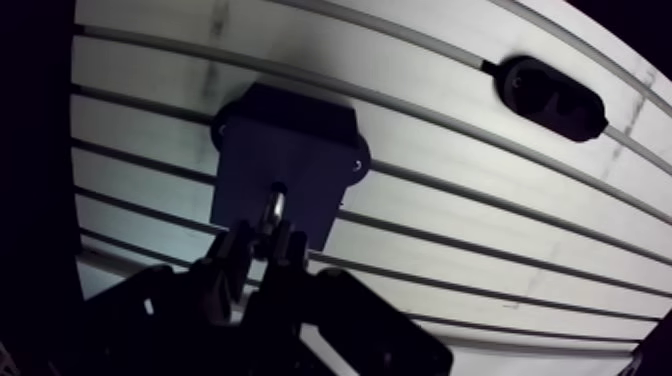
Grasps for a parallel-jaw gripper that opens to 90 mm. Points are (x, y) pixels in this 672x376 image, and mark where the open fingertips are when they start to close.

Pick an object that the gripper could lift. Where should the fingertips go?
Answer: [[525, 135], [583, 75]]

